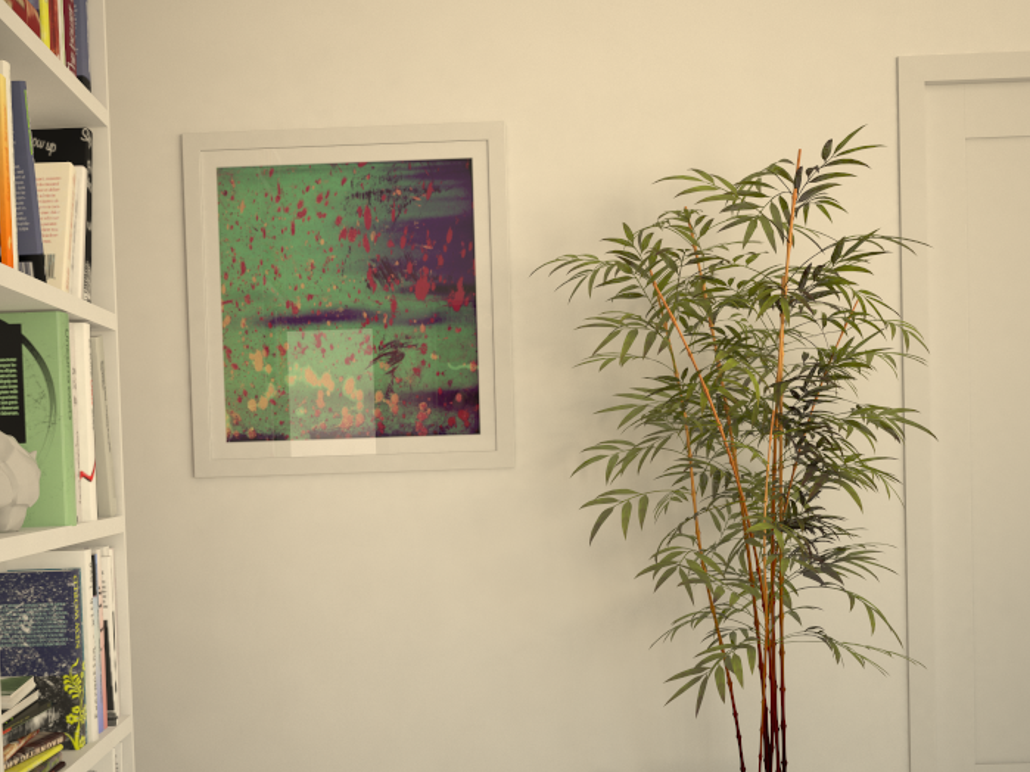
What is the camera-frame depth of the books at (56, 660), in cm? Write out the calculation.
Edges: (55, 550), (67, 749)
Physical size across the line of sight ≈ 32.5 cm
Apparent size = √((67 - 55)² + (749 - 550)²) = 199 px
Focal length ≈ 1310 px
Distance from the camera = focal length · physical size / apparent size = 1310 · 32.5 / 199 = 213.9 cm
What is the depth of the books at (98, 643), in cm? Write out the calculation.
Edges: (92, 554), (102, 731)
Physical size across the line of sight ≈ 29.6 cm
Apparent size = √((102 - 92)² + (731 - 554)²) = 177 px
Distance from the camera = focal length · physical size / apparent size = 1310 · 29.6 / 177 = 219.1 cm
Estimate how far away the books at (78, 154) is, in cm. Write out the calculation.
Edges: (85, 128), (85, 297)
Physical size across the line of sight ≈ 29.3 cm
Apparent size = 297 - 128 = 169 px
Distance from the camera = focal length · physical size / apparent size = 1310 · 29.3 / 169 = 227.1 cm
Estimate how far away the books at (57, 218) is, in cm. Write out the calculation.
Edges: (55, 162), (55, 287)
Physical size across the line of sight ≈ 20.3 cm
Apparent size = 287 - 162 = 125 px
Distance from the camera = focal length · physical size / apparent size = 1310 · 20.3 / 125 = 212.7 cm
